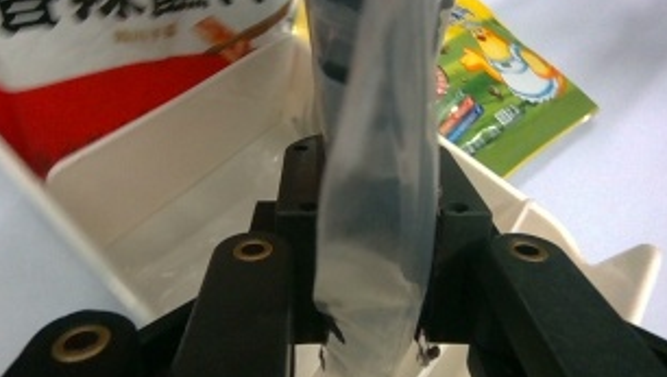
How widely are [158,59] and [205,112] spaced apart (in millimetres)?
30

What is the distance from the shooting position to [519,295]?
64 millimetres

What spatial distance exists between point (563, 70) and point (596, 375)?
1.115ft

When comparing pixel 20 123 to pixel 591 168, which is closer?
pixel 20 123

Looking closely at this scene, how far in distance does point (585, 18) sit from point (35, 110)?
0.399 metres

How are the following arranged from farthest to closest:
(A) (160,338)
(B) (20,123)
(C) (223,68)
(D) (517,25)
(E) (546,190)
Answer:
1. (D) (517,25)
2. (E) (546,190)
3. (C) (223,68)
4. (B) (20,123)
5. (A) (160,338)

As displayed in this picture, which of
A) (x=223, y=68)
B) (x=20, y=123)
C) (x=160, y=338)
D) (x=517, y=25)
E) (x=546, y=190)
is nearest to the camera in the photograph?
(x=160, y=338)

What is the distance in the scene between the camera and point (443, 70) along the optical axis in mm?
286

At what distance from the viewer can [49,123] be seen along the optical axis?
0.189 m

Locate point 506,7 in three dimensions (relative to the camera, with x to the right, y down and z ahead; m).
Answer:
(0.139, -0.146, 0.376)

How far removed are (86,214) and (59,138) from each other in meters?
0.037

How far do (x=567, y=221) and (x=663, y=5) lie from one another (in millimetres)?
285

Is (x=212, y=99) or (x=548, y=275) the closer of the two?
(x=548, y=275)

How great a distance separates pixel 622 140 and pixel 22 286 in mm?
349

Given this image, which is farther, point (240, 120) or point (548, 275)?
point (240, 120)

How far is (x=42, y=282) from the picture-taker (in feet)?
0.665

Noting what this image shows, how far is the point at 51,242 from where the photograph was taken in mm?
213

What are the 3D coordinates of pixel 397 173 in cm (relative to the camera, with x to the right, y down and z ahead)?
(0.9, -0.2, 6.4)

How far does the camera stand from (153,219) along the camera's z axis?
0.221 meters

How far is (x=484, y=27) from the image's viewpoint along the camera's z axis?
1.060 ft

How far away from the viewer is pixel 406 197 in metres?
0.066

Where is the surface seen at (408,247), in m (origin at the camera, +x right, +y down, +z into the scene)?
(0.011, 0.008, 0.069)

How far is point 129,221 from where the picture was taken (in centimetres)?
21.1
